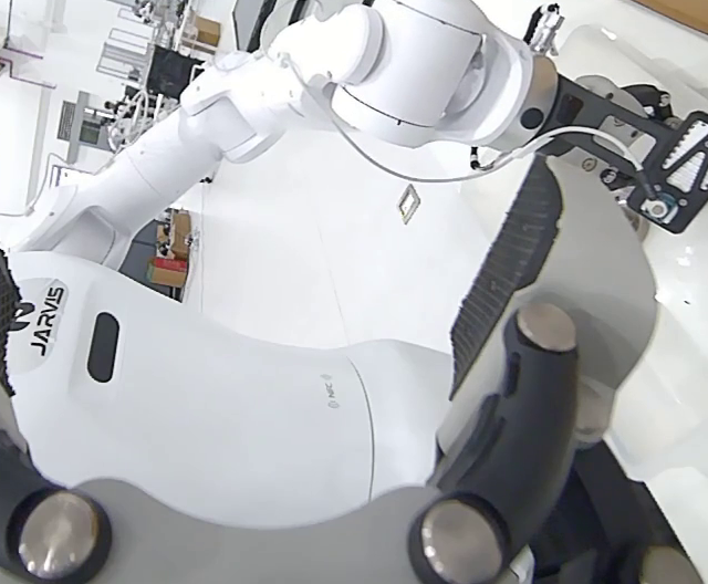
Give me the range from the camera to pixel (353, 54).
31.4 centimeters
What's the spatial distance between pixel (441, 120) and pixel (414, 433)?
29.8 centimeters
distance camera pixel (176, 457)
42.5 centimeters
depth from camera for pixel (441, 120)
36.6 centimeters
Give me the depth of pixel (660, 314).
47.4 centimeters
